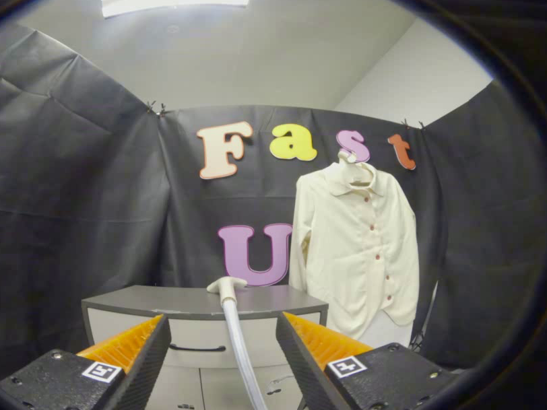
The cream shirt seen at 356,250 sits 0.59 metres from the camera.
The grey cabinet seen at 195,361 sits 0.30 metres from the camera.
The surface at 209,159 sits 0.97 metres from the camera.
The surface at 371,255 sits 0.59 metres from the camera.
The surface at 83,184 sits 0.49 metres from the camera.
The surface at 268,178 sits 1.00 metres from the camera.
